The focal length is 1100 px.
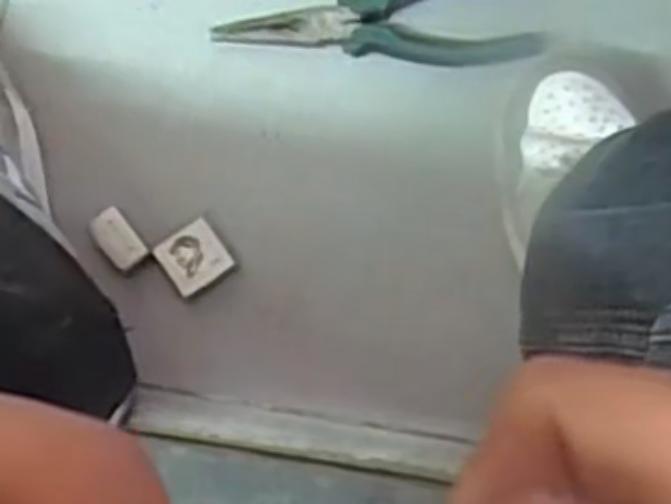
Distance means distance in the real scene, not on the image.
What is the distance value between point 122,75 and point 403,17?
0.181 metres

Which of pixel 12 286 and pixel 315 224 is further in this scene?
pixel 315 224

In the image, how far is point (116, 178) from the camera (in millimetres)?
686

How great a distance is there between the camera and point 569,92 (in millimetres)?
610

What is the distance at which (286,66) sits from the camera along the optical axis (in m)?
0.694

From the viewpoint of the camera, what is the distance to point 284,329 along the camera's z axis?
2.141 feet

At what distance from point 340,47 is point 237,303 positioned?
0.554ft

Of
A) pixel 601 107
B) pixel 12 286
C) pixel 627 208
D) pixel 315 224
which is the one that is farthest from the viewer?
pixel 315 224

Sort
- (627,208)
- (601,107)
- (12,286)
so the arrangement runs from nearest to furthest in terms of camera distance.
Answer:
(627,208), (12,286), (601,107)

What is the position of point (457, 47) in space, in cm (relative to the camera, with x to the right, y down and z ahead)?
(7.5, -12.5, 67.2)

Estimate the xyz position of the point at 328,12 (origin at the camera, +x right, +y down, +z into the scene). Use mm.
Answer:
(-3, -147, 685)

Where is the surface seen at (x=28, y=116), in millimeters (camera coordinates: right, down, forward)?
(-188, -83, 701)

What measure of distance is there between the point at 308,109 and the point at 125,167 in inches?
4.60

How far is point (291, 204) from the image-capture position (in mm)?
672

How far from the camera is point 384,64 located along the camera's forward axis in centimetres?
67.9

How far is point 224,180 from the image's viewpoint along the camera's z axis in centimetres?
68.5

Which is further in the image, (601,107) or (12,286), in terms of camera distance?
(601,107)

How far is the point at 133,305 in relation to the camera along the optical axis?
67.1cm

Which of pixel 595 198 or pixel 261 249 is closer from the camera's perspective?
pixel 595 198

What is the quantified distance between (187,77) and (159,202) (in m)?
0.085

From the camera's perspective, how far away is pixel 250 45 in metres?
0.699

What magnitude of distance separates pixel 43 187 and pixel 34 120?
0.150ft

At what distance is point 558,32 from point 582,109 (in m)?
0.084
